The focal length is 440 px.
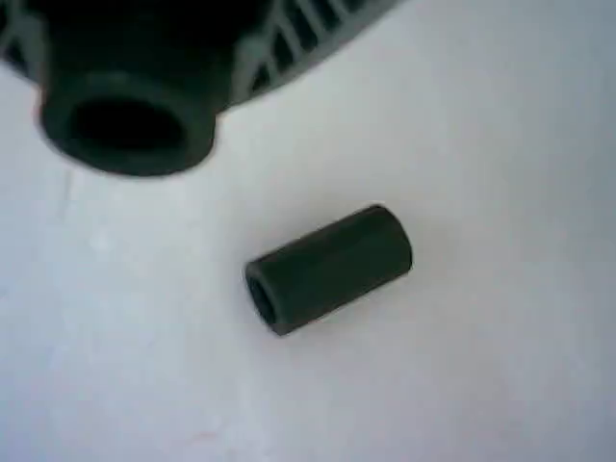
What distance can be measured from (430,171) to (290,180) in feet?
0.24

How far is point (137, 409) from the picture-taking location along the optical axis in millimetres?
262

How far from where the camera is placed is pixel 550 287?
21.6cm

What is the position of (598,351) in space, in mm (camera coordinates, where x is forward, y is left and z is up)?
(215, -146, -63)

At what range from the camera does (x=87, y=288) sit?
0.858 feet

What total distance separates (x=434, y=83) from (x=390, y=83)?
0.02 metres

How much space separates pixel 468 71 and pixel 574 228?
9.2 centimetres

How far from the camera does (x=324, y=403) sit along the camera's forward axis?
242mm

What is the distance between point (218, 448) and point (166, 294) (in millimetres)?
95

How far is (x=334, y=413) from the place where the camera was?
0.793 ft

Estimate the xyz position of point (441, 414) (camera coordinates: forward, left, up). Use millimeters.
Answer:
(231, -73, -100)

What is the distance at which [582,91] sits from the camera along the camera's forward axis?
20.6 centimetres

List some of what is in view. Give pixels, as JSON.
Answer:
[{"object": "black sleeve", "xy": [126, 119]}]

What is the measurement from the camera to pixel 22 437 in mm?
279

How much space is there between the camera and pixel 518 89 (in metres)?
0.21
